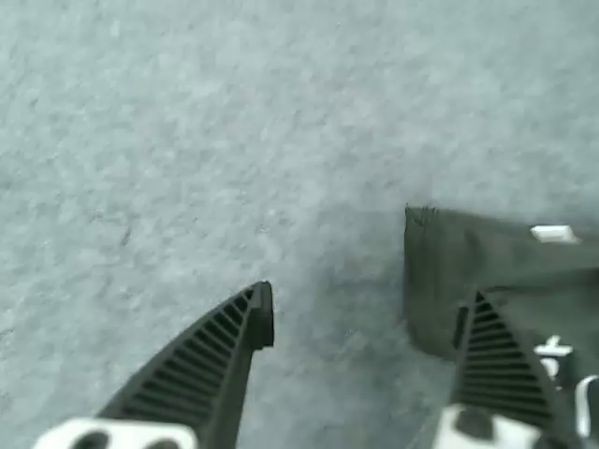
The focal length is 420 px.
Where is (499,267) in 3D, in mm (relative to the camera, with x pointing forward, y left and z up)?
(235, -111, -23)

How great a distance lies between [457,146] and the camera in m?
0.30

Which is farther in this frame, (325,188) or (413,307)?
(325,188)

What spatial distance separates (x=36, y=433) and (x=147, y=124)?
7.72 inches

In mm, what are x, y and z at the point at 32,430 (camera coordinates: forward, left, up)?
(217, 137, -105)

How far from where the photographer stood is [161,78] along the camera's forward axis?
1.025 ft

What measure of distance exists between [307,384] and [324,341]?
0.082ft

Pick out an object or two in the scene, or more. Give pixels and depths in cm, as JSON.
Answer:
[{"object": "small white tag", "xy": [552, 235], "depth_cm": 26.7}]

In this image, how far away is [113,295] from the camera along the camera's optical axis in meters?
0.25

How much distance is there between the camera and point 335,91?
31.6cm

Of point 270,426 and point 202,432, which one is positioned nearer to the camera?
point 202,432

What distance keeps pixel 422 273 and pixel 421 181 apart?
72 millimetres

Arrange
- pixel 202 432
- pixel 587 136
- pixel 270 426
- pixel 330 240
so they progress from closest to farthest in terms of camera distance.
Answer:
pixel 202 432, pixel 270 426, pixel 330 240, pixel 587 136

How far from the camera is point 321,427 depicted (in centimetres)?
22.5

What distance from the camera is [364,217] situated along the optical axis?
0.28 meters

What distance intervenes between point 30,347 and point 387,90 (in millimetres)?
286

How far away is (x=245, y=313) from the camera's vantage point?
0.11 metres

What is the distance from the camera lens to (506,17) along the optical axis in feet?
1.17
